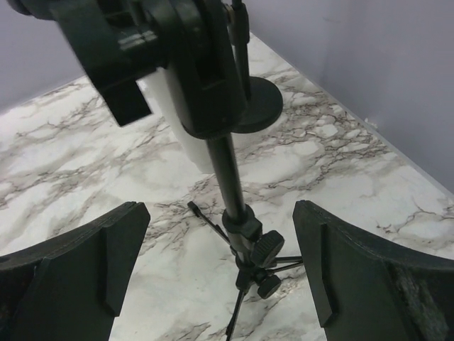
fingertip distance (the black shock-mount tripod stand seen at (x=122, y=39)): 4.0 inches
